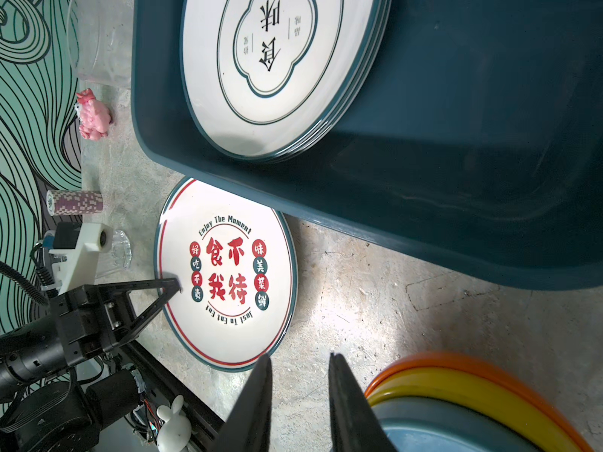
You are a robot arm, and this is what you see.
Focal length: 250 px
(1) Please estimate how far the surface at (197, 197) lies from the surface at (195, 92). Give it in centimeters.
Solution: 10.0 cm.
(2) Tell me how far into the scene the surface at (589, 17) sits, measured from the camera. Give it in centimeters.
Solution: 12.8 cm.
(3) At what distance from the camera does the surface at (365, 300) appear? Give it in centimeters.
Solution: 20.9 cm.
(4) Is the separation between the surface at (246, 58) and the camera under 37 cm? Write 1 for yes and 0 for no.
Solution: 1
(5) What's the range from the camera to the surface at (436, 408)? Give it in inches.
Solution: 4.3 in.
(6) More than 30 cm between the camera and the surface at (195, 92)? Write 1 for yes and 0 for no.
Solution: 0
